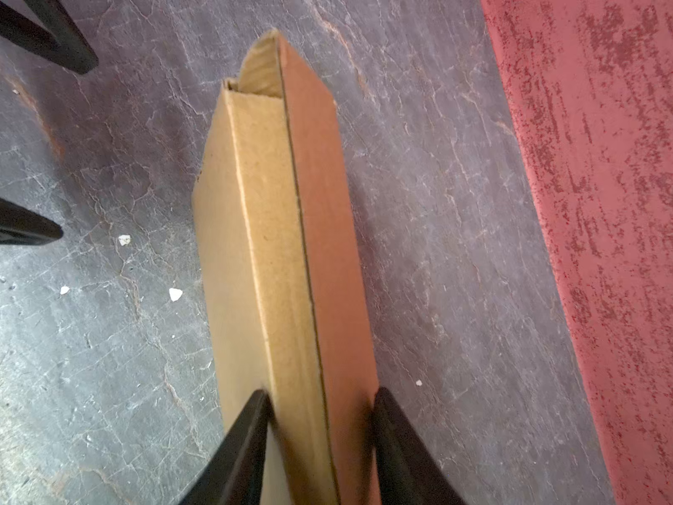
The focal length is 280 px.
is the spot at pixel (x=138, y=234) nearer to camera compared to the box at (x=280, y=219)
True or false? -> false
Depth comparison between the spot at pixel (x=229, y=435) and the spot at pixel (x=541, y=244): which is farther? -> the spot at pixel (x=541, y=244)
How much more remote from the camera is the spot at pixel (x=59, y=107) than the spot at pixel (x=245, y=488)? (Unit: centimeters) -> 10.5 cm
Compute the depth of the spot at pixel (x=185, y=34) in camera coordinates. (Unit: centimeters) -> 21.7 cm
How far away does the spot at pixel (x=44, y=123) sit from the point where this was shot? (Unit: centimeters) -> 16.9 cm
